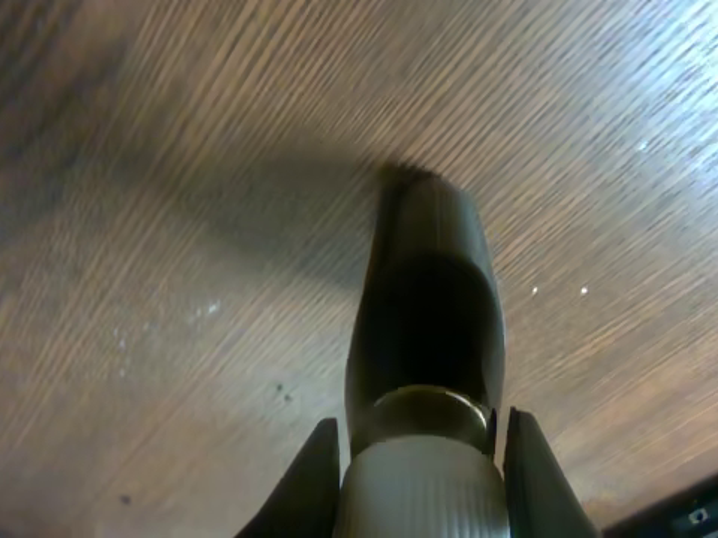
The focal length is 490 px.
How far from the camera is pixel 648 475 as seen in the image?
0.235 metres

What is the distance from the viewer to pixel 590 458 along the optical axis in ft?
0.747

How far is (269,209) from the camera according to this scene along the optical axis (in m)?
0.159

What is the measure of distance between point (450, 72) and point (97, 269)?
0.136m

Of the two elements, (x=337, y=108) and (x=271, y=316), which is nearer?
(x=337, y=108)

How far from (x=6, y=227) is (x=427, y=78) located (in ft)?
0.475

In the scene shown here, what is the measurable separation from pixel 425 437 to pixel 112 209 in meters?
0.134

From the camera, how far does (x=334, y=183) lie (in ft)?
0.498

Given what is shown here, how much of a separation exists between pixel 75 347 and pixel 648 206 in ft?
0.710

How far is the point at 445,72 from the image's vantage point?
13.1cm

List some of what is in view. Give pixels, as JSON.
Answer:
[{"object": "dark bottle", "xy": [421, 292]}]

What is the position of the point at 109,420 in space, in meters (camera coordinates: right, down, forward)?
(-0.111, 0.068, 0.224)

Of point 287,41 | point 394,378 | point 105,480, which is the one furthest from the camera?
point 105,480

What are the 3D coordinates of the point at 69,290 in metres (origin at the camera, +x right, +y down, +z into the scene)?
(-0.104, 0.008, 0.182)

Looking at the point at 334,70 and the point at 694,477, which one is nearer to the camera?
the point at 334,70

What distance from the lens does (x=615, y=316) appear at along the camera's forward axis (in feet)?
0.579

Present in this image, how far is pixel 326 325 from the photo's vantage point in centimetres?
18.6

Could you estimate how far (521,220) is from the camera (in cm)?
15.6
